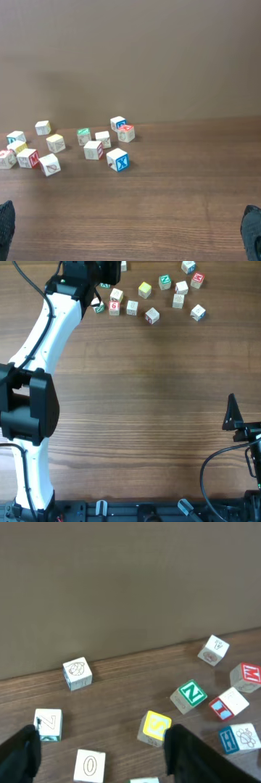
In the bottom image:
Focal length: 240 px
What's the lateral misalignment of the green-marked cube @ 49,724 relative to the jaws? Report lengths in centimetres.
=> left: 6.3
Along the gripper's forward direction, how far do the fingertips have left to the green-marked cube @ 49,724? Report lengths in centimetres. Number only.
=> 13.0
